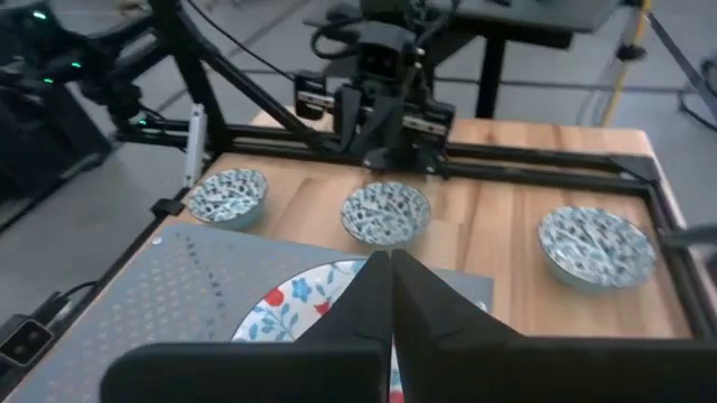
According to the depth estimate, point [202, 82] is 626 millimetres from the camera.
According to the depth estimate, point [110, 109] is 738 millimetres from the camera.
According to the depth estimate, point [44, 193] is 2040 millimetres from the camera.
